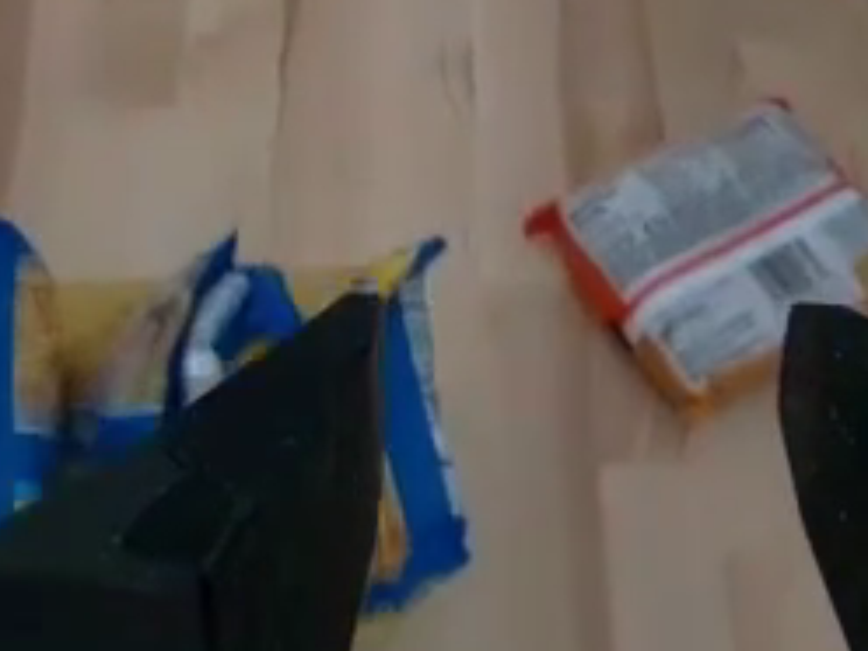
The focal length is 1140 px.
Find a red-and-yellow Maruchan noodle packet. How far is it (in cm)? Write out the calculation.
Pixel: (726, 232)
Edge pixels: (602, 319), (860, 192)
Span in the image = sqrt((860 - 602)^2 + (319 - 192)^2) = 288 px
Actual span ≈ 12.9 cm
Depth = focal length * actual span / span in the image = 1140 * 12.9 / 288 = 51.1 cm
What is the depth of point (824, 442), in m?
0.094
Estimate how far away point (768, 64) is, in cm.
58.6
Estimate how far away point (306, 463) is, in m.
0.073
